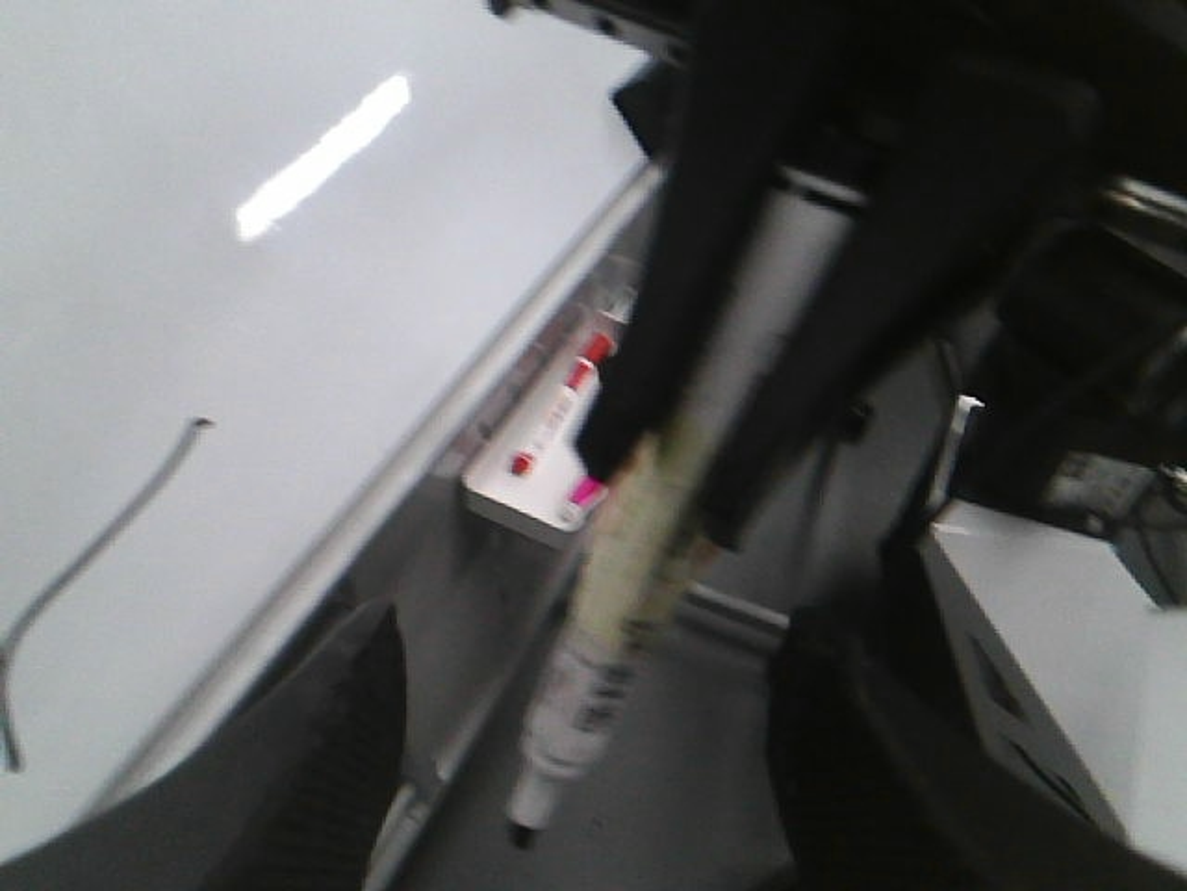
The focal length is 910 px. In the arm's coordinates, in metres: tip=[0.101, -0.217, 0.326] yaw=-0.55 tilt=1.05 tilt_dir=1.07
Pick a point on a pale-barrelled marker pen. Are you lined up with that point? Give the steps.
Pale-barrelled marker pen: pixel (603, 652)
Going straight down, the gripper lands at: (599, 777)
Offset right in the picture ≈ 0.000 m
Offset up in the picture ≈ 0.013 m
Picture right, in the arm's axes = (cos(yaw), sin(yaw)) = (cos(-0.55), sin(-0.55)) = (0.853, -0.523)
Picture up, in the arm's axes = (-sin(yaw), cos(yaw)) = (0.523, 0.853)
Move = offset right × picture right + offset up × picture up = 0.000 × (0.853, -0.523) + 0.013 × (0.523, 0.853) = (0.007, 0.011) m
Goal = tip + move = (0.101, -0.217) + (0.007, 0.011) = (0.108, -0.206) m
Length of the move = √(0.007² + 0.011²) = 0.013 m
Lined up (within 0.02 m)? 0.013 < 0.02, so yes
